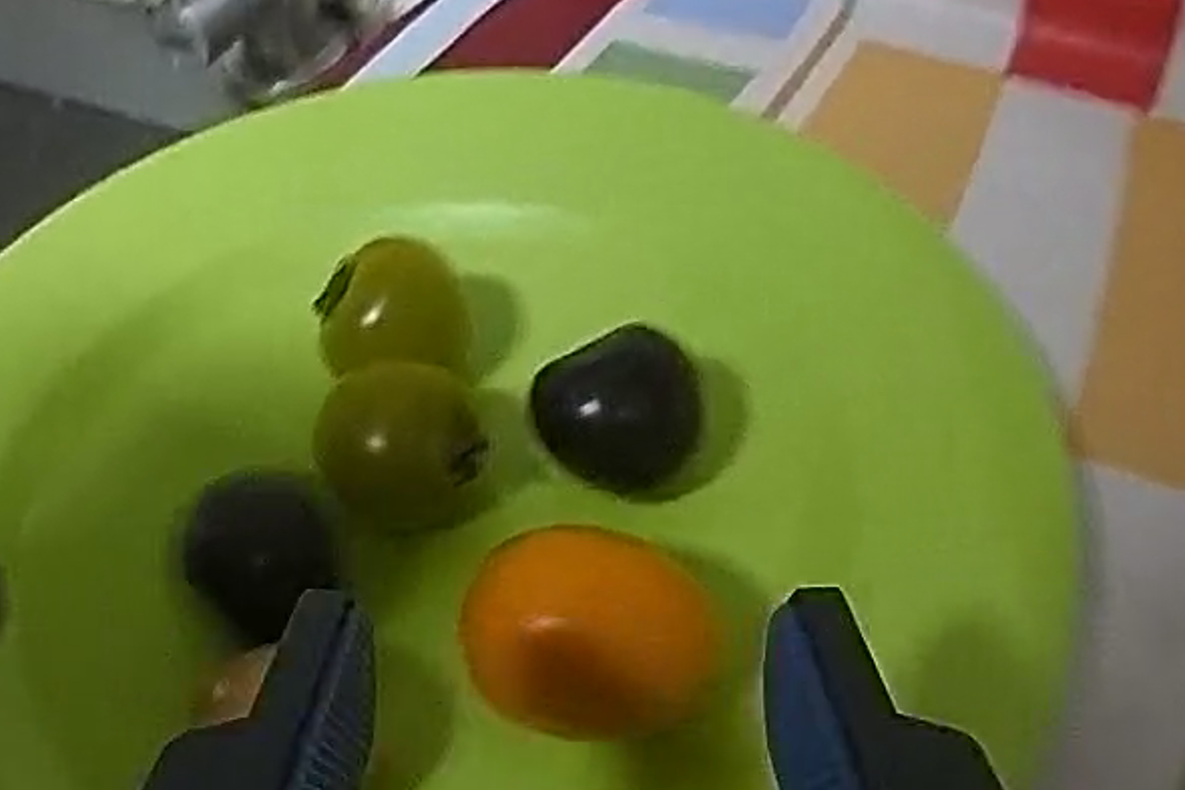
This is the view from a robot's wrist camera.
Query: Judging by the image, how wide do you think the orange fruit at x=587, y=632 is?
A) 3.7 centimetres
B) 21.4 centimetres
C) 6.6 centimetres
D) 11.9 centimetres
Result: A
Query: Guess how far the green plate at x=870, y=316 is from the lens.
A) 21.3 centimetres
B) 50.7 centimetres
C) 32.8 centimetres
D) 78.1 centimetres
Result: A
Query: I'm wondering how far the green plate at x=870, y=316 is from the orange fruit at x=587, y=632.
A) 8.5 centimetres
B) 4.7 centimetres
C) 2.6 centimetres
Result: A
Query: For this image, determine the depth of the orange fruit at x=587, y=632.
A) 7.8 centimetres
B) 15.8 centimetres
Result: B
